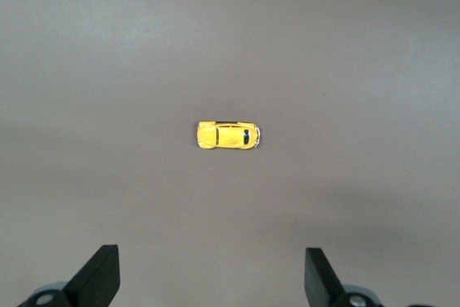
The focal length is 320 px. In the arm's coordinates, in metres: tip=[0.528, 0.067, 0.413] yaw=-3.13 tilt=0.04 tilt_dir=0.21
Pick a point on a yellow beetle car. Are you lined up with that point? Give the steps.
Yellow beetle car: at (221, 135)
Where the gripper would land: (235, 145)
Offset right in the picture ≈ -0.023 m
Offset up in the picture ≈ 0.018 m
Picture right, in the arm's axes = (cos(yaw), sin(yaw)) = (cos(-3.13), sin(-3.13)) = (-1.000, -0.012)
Picture up, in the arm's axes = (-sin(yaw), cos(yaw)) = (0.012, -1.000)
Move = offset right * picture right + offset up * picture up = -0.023 * (-1.000, -0.012) + 0.018 * (0.012, -1.000) = (0.023, -0.018) m
Goal = tip + move = (0.528, 0.067) + (0.023, -0.018) = (0.551, 0.049) m
Distance to move = sqrt(0.023^2 + (-0.018)^2) = 0.029 m
Lined up (within 0.02 m)? 0.029 >= 0.02, so no
